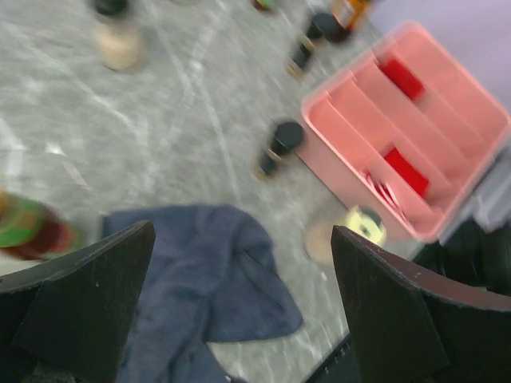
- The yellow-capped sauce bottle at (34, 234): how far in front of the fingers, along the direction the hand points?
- 4.7 cm
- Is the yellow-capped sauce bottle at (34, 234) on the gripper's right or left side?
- left
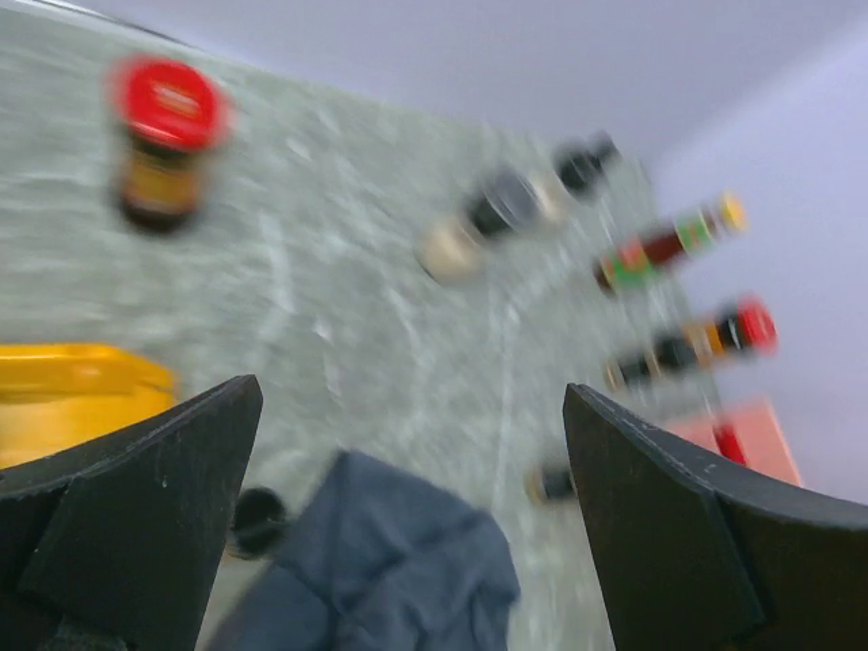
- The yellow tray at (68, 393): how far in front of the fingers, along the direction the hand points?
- 10.9 cm
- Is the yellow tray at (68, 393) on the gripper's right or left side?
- left
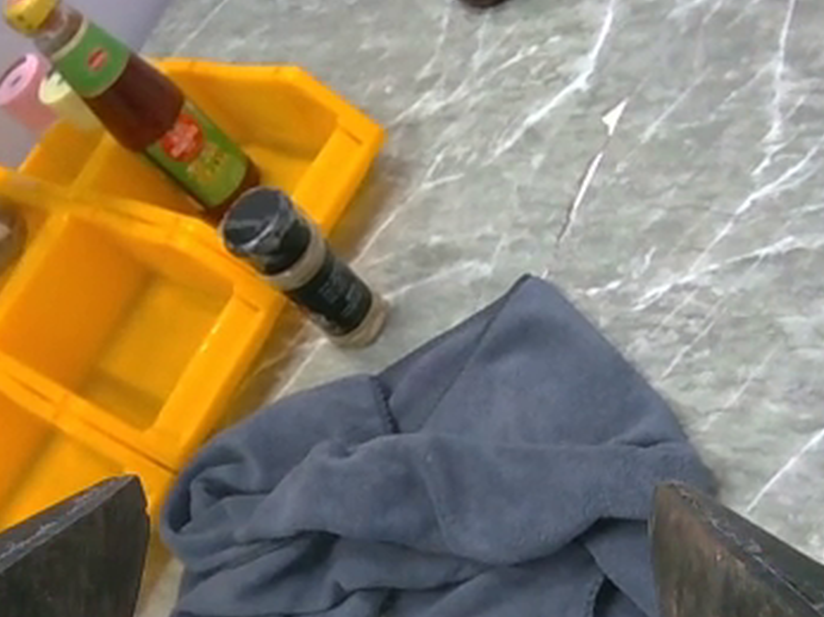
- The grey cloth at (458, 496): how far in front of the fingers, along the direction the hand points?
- 15.2 cm
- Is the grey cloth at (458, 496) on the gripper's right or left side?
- right
